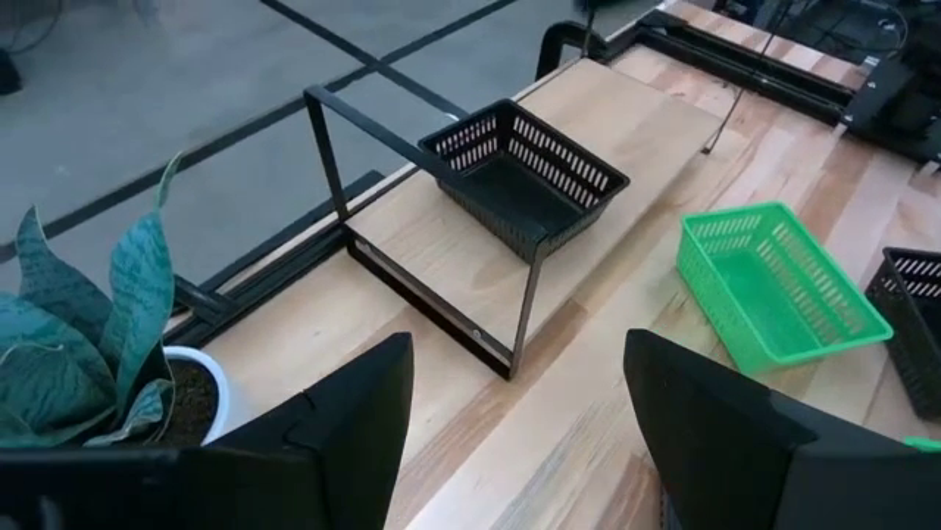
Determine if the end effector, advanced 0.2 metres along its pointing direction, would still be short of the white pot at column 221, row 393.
no
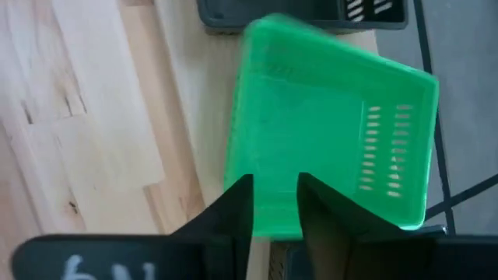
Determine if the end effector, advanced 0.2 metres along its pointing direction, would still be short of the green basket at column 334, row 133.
no
